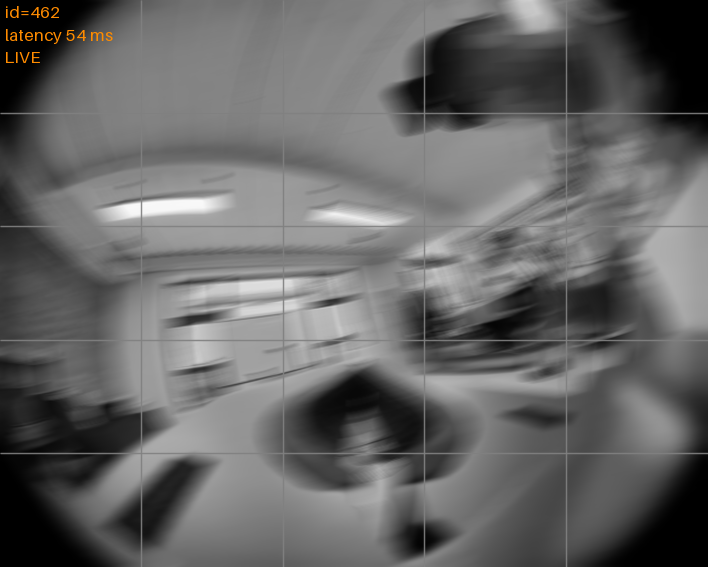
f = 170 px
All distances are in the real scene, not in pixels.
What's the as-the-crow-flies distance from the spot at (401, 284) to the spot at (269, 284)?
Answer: 332 centimetres
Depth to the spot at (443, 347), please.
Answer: 333 centimetres
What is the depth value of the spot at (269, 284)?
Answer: 308 centimetres
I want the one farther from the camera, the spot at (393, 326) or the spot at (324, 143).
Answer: the spot at (393, 326)
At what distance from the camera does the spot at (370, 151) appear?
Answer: 149 centimetres
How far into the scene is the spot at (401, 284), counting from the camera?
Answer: 456 centimetres
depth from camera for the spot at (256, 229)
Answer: 219 centimetres
